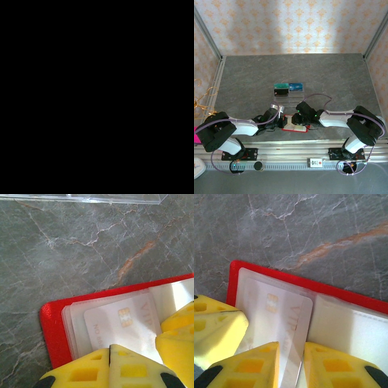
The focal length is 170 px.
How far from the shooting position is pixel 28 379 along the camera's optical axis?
8.1 cm

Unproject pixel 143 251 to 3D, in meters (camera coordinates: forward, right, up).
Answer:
(0.136, 0.038, 0.032)

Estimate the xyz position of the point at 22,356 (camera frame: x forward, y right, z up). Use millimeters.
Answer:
(82, -36, -31)

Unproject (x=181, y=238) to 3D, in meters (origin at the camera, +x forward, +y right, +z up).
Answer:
(0.167, 0.087, 0.054)

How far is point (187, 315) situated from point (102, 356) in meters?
0.068

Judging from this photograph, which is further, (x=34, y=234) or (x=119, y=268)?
(x=119, y=268)

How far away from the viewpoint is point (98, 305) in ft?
0.346

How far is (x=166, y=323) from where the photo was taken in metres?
0.118

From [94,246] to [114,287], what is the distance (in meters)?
0.031

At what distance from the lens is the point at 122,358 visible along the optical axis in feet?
0.241

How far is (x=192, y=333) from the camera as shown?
86mm

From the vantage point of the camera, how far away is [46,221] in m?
0.101

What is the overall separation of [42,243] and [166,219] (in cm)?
12.6

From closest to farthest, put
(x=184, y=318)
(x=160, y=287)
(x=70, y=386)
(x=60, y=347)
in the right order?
(x=70, y=386) → (x=60, y=347) → (x=184, y=318) → (x=160, y=287)

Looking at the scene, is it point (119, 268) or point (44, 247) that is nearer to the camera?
point (44, 247)

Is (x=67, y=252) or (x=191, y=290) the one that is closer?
(x=67, y=252)

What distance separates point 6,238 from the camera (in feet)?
0.291

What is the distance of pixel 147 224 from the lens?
0.144 meters

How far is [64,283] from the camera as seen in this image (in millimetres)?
99

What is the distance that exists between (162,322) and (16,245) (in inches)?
4.28

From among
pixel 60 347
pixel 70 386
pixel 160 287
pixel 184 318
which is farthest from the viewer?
pixel 160 287

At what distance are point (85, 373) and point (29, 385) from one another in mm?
31

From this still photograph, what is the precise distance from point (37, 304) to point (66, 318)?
17 mm
